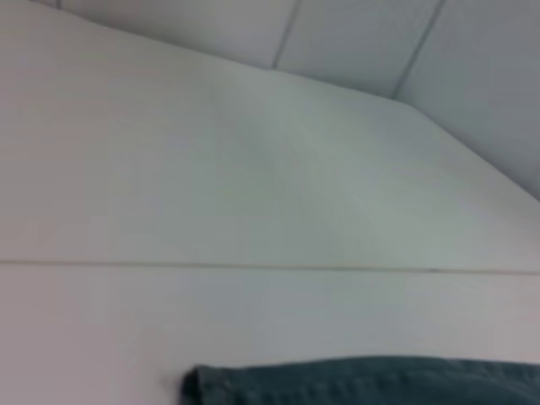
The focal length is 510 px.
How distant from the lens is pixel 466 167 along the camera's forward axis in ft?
3.18

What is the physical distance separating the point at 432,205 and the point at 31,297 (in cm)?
56.1

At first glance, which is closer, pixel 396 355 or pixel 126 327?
pixel 126 327

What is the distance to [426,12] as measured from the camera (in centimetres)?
111.9

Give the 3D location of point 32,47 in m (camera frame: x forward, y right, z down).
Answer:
(0.657, -0.293, -0.199)

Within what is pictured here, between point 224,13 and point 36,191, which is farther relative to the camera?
point 224,13

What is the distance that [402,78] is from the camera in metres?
1.22

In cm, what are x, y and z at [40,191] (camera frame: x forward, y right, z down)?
(41.6, -17.9, -1.1)

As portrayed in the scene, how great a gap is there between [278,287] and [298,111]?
1.627ft

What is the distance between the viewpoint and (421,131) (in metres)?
1.08

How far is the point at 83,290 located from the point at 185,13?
0.67m

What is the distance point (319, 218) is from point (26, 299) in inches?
12.61

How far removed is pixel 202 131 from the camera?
2.109ft

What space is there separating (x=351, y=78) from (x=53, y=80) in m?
0.71

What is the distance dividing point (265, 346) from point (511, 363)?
0.22 m

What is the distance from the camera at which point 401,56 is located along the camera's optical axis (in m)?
1.17

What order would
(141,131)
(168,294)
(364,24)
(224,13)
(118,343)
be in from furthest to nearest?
(364,24), (224,13), (141,131), (168,294), (118,343)

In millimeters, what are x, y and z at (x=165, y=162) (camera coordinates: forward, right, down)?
(536, -103, -44)

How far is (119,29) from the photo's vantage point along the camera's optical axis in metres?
0.86

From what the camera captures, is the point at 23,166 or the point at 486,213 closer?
the point at 23,166

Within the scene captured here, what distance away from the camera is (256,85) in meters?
0.90

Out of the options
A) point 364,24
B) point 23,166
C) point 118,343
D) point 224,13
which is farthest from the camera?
point 364,24

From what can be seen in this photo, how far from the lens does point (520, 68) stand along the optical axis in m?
1.02
